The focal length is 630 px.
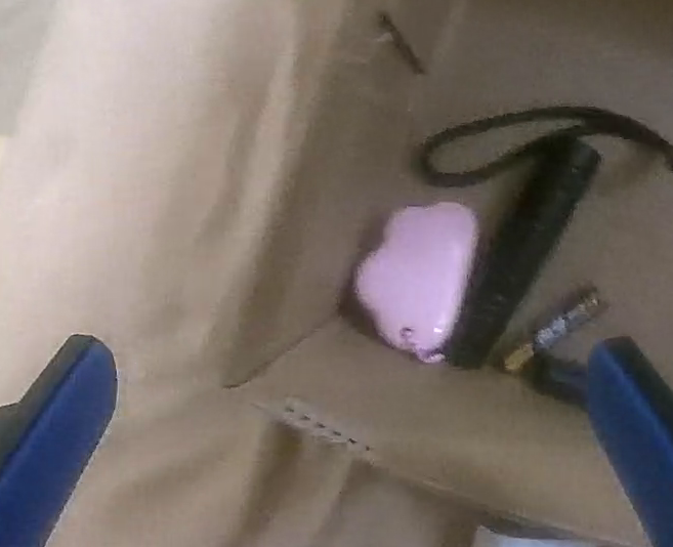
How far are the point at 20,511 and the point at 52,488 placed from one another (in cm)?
1.0

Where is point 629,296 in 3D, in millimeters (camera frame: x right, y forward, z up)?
(104, 210, -11)

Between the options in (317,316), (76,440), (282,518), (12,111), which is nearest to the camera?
(76,440)

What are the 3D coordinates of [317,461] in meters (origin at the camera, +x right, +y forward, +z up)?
(-0.007, 0.225, -0.069)

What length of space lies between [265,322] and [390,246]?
7.6 centimetres

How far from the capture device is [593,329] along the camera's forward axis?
21.4 centimetres

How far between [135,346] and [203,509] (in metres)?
0.070

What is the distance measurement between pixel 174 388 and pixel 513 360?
127 mm

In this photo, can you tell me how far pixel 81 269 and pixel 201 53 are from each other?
0.353ft

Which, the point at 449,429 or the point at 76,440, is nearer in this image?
the point at 76,440

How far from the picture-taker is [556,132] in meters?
0.210

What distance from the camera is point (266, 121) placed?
0.249 metres

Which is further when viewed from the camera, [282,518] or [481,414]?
[282,518]

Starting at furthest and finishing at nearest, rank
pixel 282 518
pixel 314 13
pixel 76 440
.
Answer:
pixel 314 13
pixel 282 518
pixel 76 440

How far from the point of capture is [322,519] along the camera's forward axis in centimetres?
22.1

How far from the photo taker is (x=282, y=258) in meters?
0.149

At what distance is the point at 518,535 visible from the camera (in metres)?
0.190

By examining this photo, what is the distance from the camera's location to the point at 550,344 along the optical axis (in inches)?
8.51

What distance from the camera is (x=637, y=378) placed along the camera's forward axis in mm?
96

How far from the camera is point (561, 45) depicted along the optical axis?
0.682 ft

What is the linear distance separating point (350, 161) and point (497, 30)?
8.9 centimetres

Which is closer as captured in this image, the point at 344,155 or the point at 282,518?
the point at 344,155

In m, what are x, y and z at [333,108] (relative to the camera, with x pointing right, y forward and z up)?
(-0.001, 0.142, 0.038)
